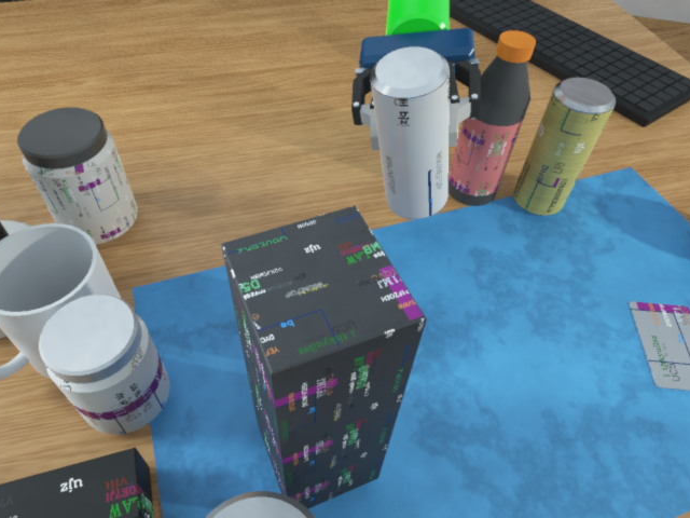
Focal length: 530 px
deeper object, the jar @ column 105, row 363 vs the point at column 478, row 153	the point at column 478, row 153
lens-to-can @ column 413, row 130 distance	36.8 centimeters
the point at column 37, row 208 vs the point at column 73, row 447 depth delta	15.2 centimeters
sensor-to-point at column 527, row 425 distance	41.6 centimeters
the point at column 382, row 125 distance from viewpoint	37.9 centimeters
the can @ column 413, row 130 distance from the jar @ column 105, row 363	25.4 centimeters
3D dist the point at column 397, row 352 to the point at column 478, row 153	33.6 centimeters
